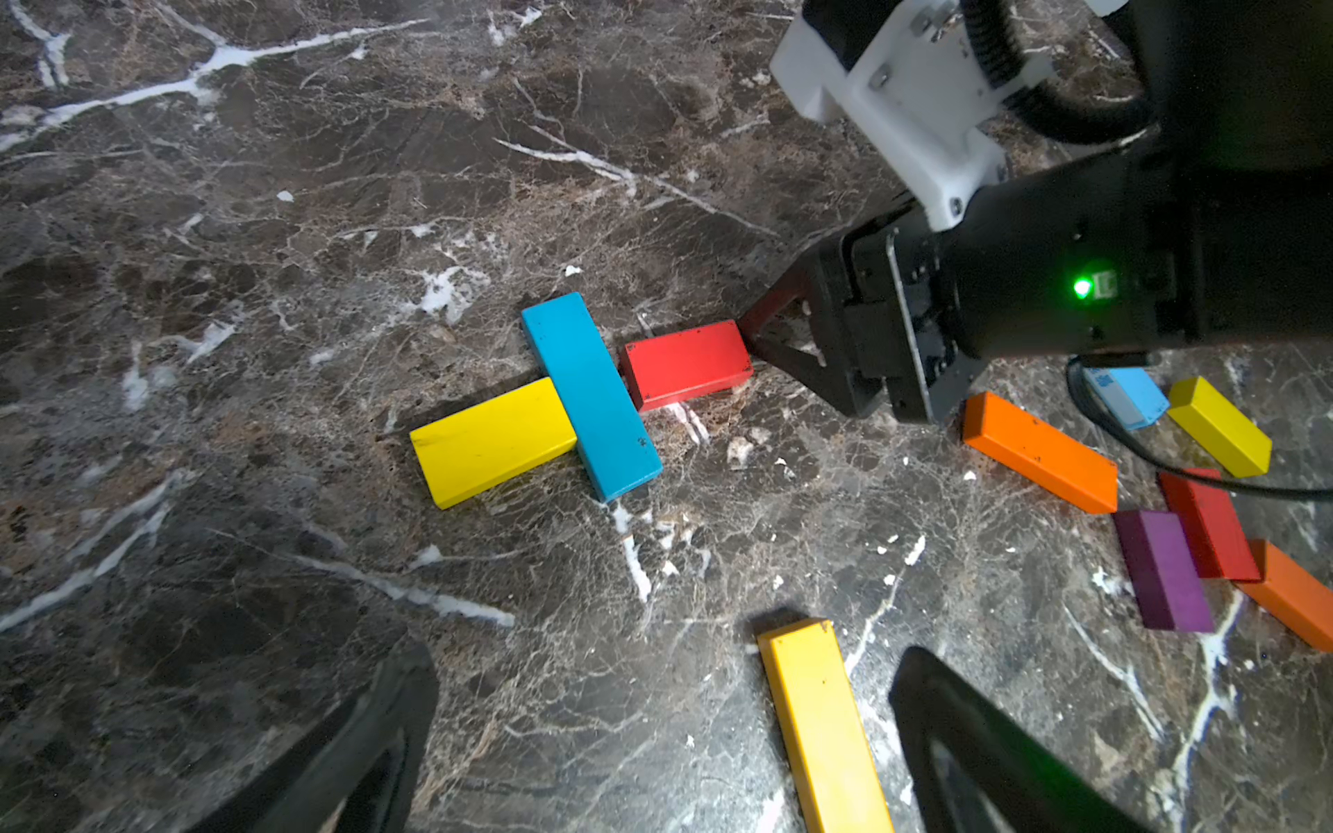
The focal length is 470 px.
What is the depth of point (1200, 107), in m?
0.087
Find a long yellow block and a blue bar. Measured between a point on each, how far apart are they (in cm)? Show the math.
Long yellow block: pixel (821, 720), depth: about 18.6 cm
Blue bar: pixel (591, 396), depth: about 20.8 cm
Gap across the image: about 15.4 cm
Depth gap = 20.8 - 18.6 = 2.2 cm
Straight-line distance = sqrt(gap across the image^2 + depth gap^2) = sqrt(15.4^2 + 2.2^2) = 15.6 cm
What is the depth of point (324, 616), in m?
0.172
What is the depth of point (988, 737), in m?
0.069
